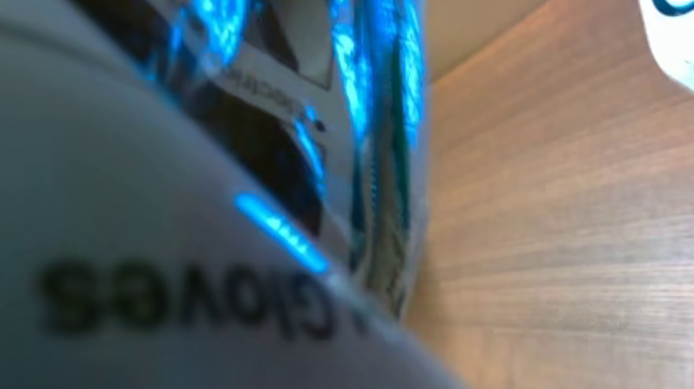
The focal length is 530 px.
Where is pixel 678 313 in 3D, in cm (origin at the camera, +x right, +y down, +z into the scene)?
(17.1, 6.1, 27.3)

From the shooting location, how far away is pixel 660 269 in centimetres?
28.9

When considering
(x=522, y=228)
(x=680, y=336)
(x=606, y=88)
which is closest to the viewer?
(x=680, y=336)

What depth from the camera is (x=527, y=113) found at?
44.1 cm

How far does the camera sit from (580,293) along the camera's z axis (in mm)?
339

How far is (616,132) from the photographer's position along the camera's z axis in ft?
1.127

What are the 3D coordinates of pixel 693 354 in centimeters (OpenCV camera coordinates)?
(17.0, 7.9, 26.0)

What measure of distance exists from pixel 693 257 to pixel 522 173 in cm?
16.7

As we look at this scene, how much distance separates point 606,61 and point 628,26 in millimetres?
24

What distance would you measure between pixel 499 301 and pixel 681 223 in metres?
0.158

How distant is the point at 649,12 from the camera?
25.5cm

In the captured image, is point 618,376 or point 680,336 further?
point 618,376

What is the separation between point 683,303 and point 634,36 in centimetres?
17.8

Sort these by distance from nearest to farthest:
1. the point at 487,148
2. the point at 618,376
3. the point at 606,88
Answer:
the point at 618,376 → the point at 606,88 → the point at 487,148

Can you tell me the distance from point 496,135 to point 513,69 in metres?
0.061

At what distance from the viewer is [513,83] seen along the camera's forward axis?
0.471 meters

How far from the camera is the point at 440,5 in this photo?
0.491m

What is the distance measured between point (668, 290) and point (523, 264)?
12.3 centimetres

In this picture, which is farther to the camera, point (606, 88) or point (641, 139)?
point (606, 88)

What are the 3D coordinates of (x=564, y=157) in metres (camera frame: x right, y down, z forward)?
(0.156, -0.027, 0.385)

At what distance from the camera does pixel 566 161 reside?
382mm

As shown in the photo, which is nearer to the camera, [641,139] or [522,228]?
[641,139]

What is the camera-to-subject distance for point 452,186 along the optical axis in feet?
1.742
